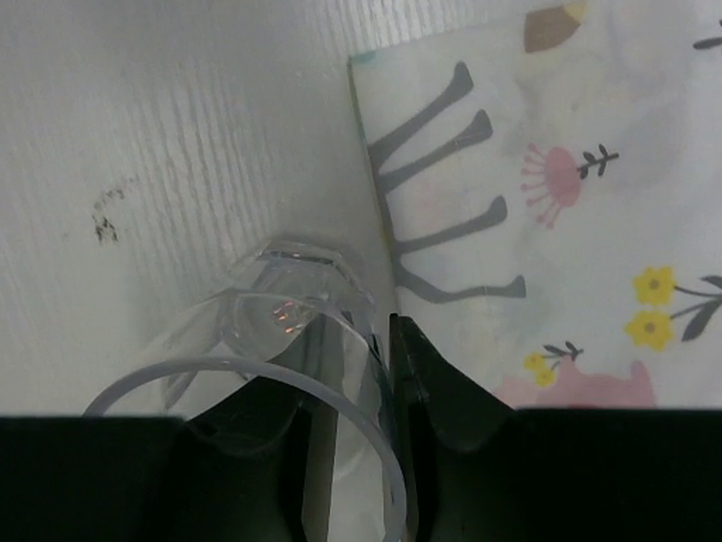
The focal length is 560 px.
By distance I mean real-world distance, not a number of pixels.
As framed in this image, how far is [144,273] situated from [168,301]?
1.1cm

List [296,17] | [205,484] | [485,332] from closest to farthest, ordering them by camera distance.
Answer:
[205,484] → [296,17] → [485,332]

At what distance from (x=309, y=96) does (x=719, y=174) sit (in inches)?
4.89

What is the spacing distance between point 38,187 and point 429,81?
116 mm

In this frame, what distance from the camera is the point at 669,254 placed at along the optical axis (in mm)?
171

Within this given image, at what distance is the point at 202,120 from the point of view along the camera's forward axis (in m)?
0.155

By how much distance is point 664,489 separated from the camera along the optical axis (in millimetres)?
32

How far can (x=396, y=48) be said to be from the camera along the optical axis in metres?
0.150

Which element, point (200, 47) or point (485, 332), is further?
point (485, 332)

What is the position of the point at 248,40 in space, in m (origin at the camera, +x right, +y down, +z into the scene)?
(-0.031, -0.063, 0.149)

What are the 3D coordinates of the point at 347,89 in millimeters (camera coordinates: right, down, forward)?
(-4, -51, 153)

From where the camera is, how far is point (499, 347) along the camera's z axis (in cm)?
17.7

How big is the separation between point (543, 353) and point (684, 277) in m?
0.050

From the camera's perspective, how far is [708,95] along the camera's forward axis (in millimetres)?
157

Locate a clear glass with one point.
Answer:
(277, 338)

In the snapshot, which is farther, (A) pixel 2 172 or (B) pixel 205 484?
(A) pixel 2 172

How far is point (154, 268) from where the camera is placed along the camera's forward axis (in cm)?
16.6

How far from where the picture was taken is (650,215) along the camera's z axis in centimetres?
16.7
